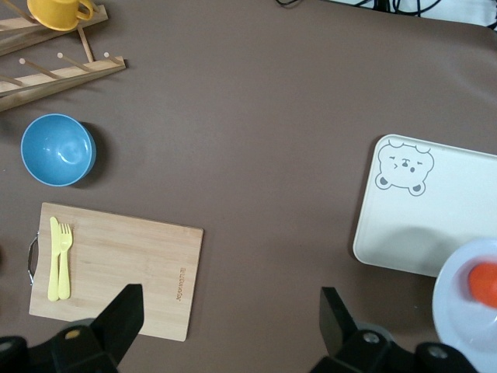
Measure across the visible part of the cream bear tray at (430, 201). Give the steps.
Real size ~ 26.6 cm
Edges: (418, 273), (444, 145)
Apparent size = sqrt((444 - 418)**2 + (273 - 145)**2) = 131 px
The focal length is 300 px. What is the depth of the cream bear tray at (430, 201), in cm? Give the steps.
Distance = focal length * real size / apparent size = 300 * 26.6 / 131 = 60.9 cm
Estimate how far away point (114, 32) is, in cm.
59.4
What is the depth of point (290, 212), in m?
0.616
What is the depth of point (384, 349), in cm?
9.9
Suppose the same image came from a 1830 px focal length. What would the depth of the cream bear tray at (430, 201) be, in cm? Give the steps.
Distance = focal length * real size / apparent size = 1830 * 26.6 / 131 = 371.6 cm
